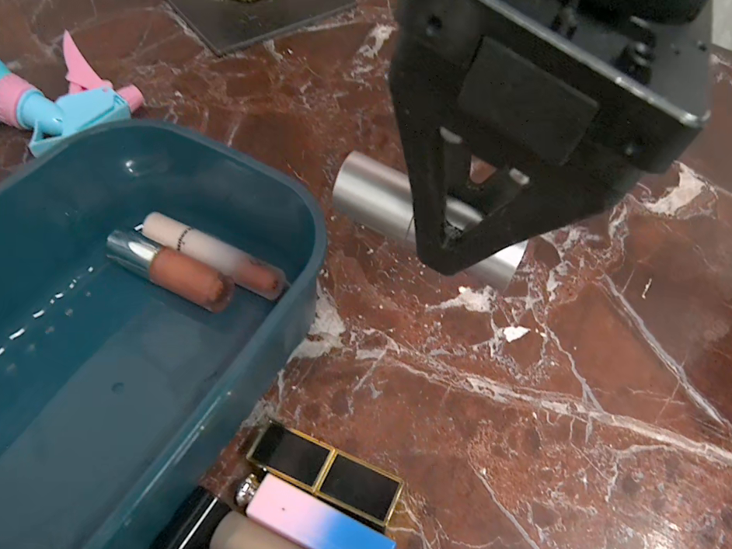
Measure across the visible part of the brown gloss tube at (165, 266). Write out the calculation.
Physical size ≈ 8.0 cm
Edges: (108, 238), (230, 298)
Size in pixels = √((230 − 108)² + (298 − 238)²) = 136 px
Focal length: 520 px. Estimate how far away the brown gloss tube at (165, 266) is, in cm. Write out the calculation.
Depth = focal length × physical size ÷ size in pixels = 520 × 8.0 ÷ 136 = 30.6 cm
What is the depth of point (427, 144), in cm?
14.7
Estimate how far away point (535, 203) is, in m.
0.147
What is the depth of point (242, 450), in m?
0.277
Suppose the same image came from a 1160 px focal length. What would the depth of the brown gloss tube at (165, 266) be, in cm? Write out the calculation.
Depth = focal length × physical size ÷ size in pixels = 1160 × 8.0 ÷ 136 = 68.2 cm
